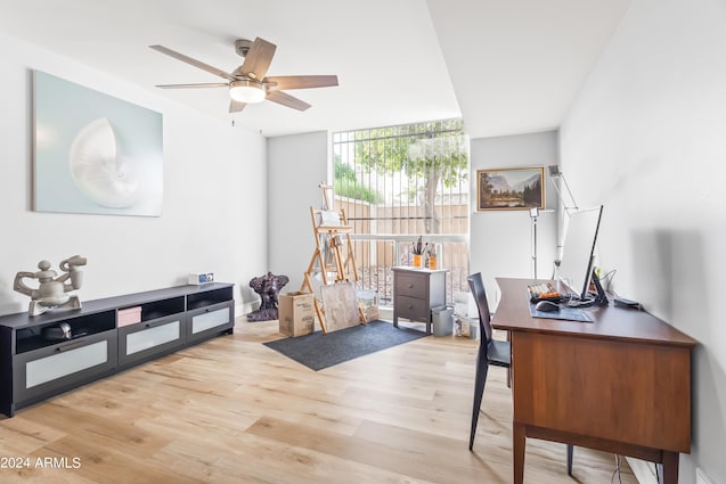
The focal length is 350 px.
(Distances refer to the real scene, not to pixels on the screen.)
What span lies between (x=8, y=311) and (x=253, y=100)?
238 centimetres

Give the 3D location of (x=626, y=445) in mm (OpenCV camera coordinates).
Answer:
(924, 716, 1238)

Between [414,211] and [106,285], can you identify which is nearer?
[106,285]

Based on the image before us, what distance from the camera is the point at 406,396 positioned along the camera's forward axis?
8.34 feet

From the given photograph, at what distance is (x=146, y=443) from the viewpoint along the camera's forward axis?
197 cm

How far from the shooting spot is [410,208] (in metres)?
4.79

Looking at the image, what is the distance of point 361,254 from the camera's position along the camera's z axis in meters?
5.15

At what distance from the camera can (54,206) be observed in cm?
283

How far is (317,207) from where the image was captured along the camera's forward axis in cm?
507

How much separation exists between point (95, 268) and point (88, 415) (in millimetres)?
1361

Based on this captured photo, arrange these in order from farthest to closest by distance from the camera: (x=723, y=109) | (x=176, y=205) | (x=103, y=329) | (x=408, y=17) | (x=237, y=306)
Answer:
(x=237, y=306) → (x=176, y=205) → (x=103, y=329) → (x=408, y=17) → (x=723, y=109)

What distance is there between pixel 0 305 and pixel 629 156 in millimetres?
4121

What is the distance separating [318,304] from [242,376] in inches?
60.0

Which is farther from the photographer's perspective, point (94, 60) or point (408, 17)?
point (94, 60)

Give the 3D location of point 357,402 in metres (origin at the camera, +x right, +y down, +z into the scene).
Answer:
(-0.04, 1.12, 2.46)

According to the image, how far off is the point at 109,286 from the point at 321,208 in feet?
8.72

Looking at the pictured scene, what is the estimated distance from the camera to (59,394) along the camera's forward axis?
2.55 metres

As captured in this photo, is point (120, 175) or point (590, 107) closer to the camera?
point (590, 107)

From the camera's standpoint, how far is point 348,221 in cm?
522

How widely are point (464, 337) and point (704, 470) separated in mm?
2825

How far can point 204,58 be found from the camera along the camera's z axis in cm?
293

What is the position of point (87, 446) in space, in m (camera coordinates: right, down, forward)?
(-1.51, 1.13, 1.94)

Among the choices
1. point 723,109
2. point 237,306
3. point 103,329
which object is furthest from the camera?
point 237,306
